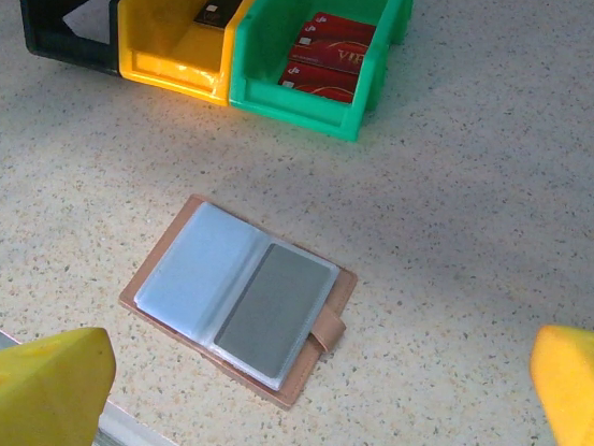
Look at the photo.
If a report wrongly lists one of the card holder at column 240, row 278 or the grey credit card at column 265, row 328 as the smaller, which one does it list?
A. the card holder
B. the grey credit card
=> A.
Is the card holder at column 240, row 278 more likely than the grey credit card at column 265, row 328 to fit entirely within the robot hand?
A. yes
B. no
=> B.
